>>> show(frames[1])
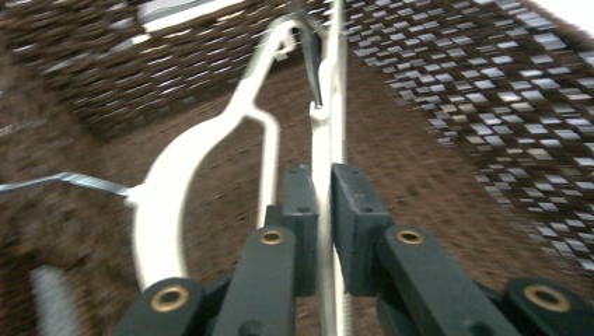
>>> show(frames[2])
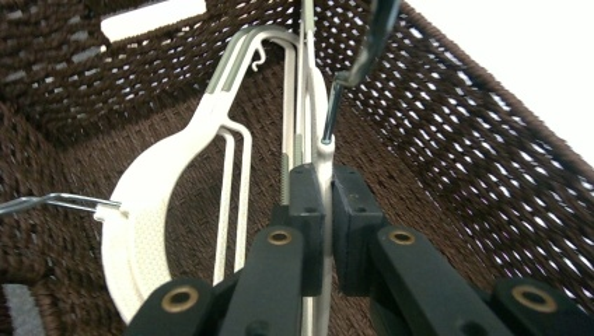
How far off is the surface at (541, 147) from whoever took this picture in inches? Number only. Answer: 6.4
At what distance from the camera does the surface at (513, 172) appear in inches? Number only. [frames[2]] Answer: 7.2
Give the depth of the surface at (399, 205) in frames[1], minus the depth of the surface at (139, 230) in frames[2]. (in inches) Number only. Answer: 2.2
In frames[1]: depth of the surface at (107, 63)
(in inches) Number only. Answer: 8.4
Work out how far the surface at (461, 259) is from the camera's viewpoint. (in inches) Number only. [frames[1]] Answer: 7.7
